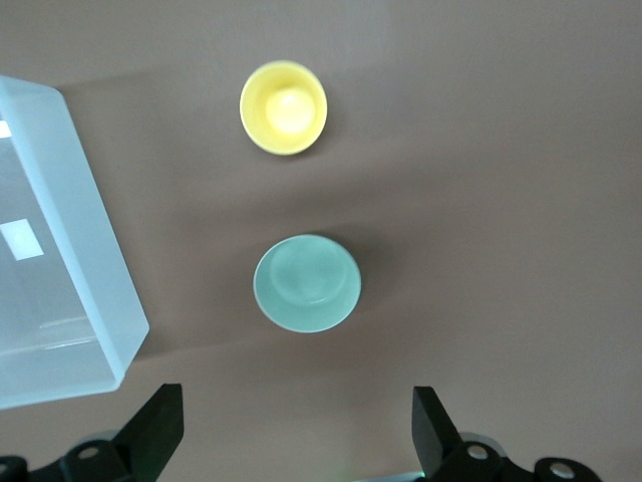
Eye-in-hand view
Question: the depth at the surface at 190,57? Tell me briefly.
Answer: Roughly 40.3cm from the viewpoint.

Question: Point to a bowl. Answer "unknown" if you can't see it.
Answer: 307,281

